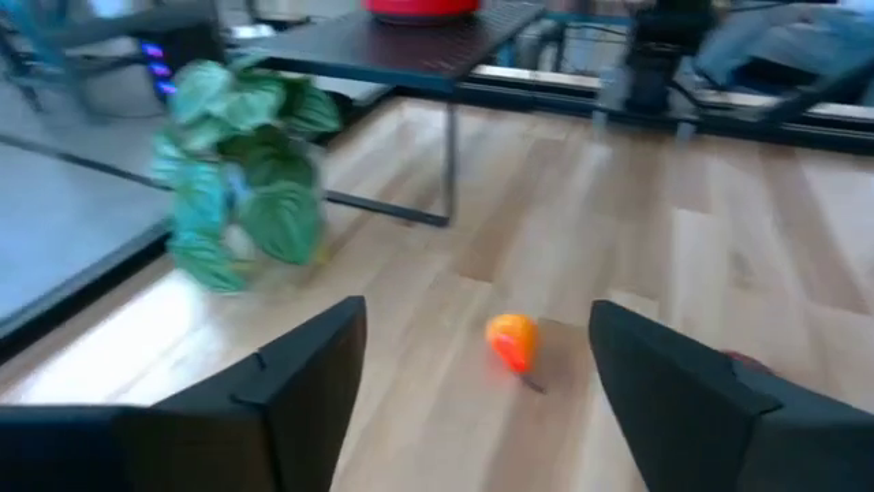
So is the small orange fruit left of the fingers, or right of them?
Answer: Right.
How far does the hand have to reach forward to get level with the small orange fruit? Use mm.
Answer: 151 millimeters.
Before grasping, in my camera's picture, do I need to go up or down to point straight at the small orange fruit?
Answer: Down.
